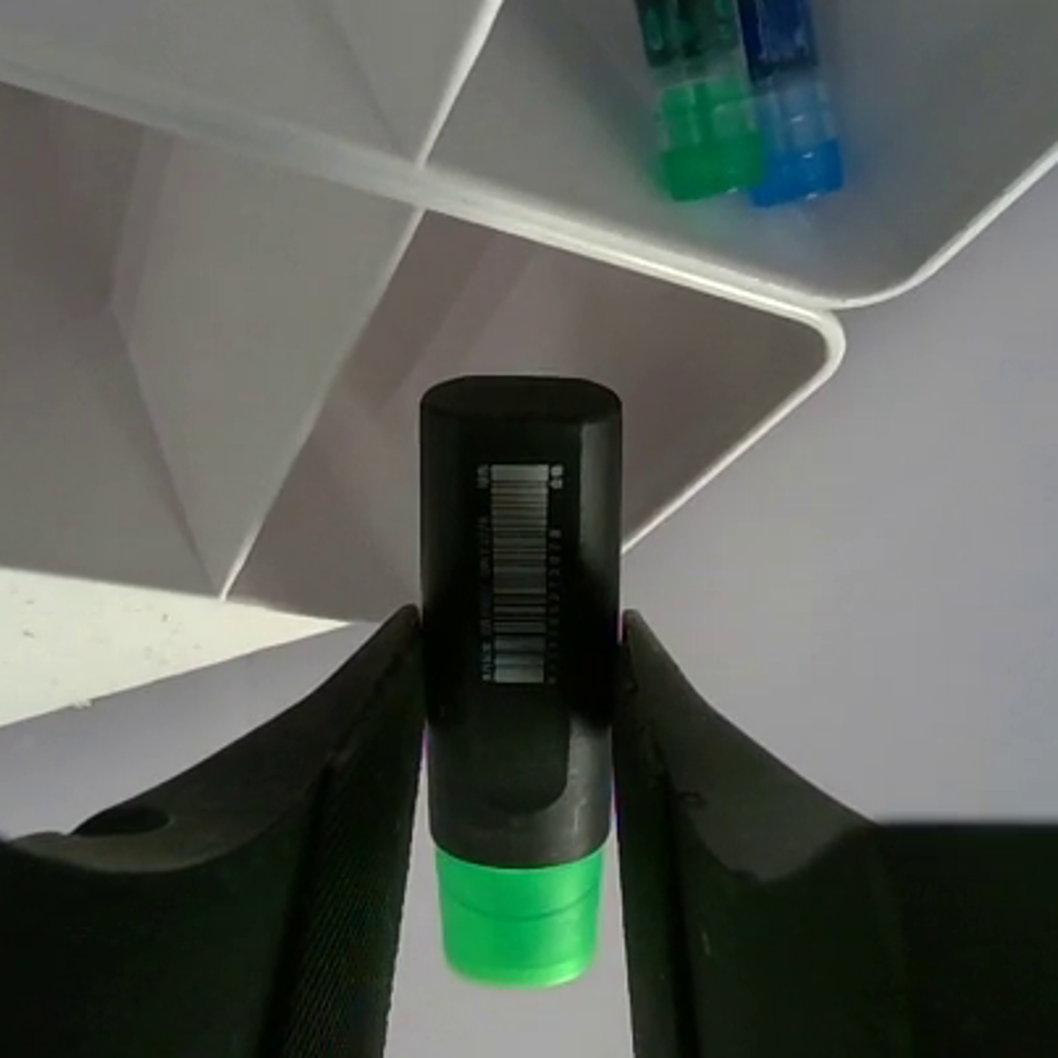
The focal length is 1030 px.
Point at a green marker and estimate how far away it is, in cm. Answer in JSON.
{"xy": [521, 452], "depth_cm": 12.1}
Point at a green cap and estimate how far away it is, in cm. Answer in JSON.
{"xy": [521, 930], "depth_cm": 13.9}
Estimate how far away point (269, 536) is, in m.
0.171
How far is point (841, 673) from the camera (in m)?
0.557
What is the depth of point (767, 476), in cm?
57.5
